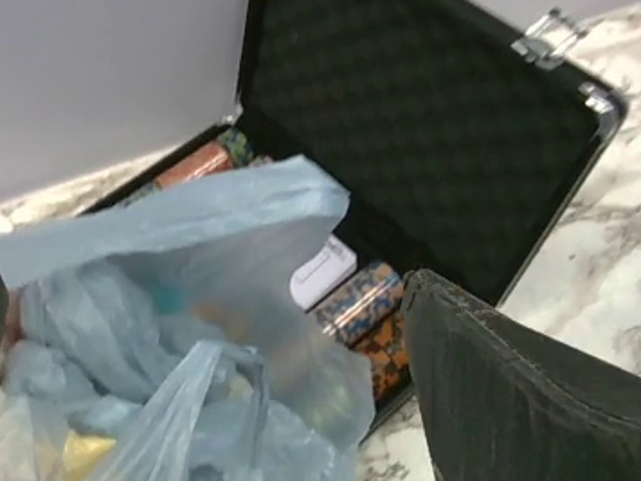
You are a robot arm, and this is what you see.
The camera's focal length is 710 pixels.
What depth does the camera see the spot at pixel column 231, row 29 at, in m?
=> 0.606 meters
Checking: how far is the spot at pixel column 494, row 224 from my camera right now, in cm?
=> 51.9 centimeters
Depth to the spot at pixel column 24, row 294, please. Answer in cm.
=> 39.6 centimeters
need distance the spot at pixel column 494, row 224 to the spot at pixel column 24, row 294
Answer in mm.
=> 322 millimeters
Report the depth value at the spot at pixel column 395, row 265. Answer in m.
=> 0.581 meters
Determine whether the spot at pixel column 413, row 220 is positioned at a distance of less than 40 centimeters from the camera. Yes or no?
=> no
